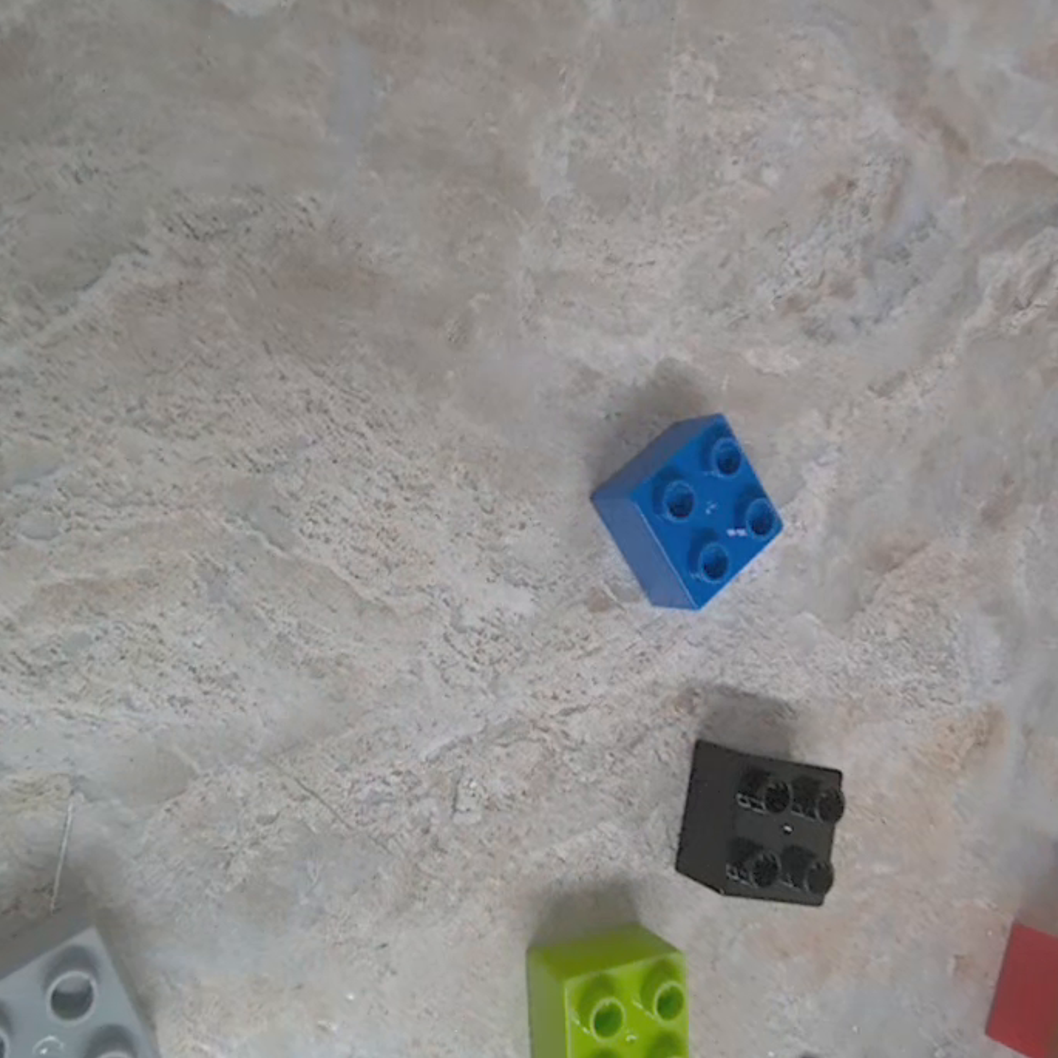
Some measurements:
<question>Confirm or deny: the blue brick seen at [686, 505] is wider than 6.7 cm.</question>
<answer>No.</answer>
